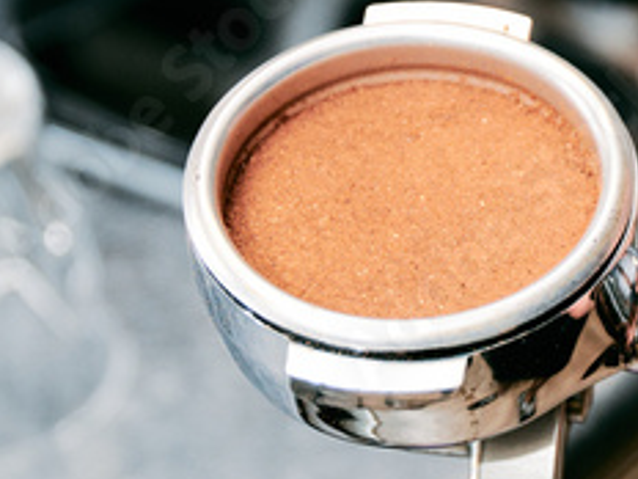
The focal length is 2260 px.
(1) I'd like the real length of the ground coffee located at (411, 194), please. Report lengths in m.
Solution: 0.061 meters, roughly.
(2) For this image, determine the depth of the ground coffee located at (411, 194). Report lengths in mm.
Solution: Maybe 368 millimeters.
